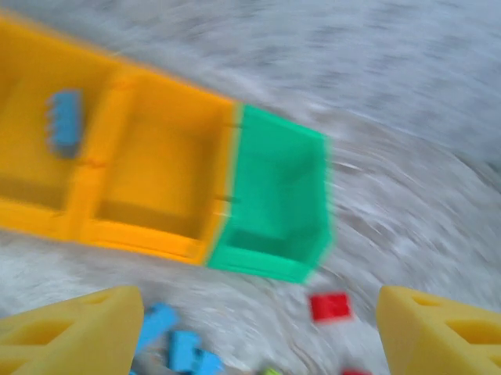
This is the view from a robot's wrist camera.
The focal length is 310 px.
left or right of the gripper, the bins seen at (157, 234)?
Left.

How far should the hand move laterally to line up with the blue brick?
Left: 0.195m.

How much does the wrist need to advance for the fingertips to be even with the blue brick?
About 0.234m.

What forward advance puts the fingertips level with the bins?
About 0.172m.

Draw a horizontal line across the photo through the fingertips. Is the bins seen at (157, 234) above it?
Yes.

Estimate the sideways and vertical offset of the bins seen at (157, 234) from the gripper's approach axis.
Left: 0.094m / down: 0.093m.

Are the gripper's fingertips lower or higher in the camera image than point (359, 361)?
Higher.

